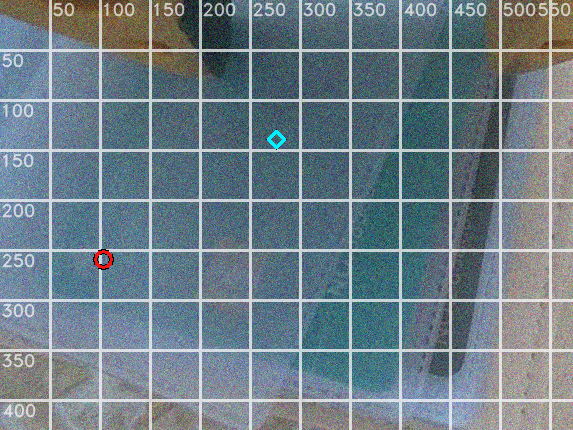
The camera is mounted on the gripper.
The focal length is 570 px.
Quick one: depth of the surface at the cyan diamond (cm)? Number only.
9.4
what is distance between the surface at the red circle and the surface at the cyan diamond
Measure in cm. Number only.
3.2
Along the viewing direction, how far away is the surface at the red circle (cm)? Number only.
8.9
